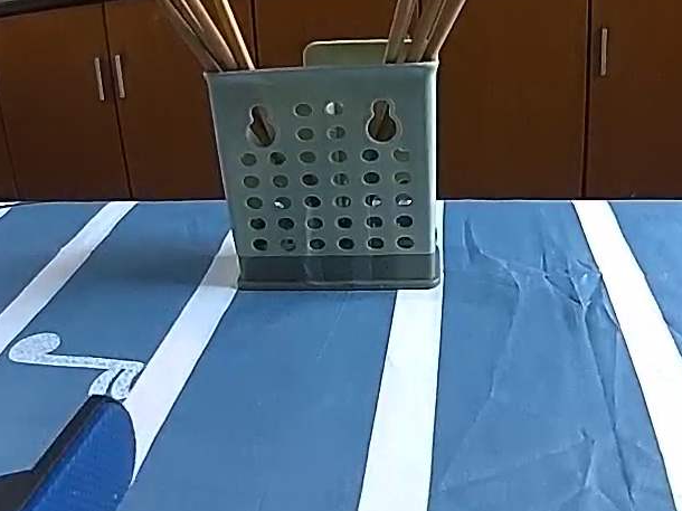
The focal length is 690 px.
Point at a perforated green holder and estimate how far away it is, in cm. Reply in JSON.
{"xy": [327, 151], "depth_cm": 40.4}
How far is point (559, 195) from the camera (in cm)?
169.0
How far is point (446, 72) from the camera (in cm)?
157.8
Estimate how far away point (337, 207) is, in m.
0.421
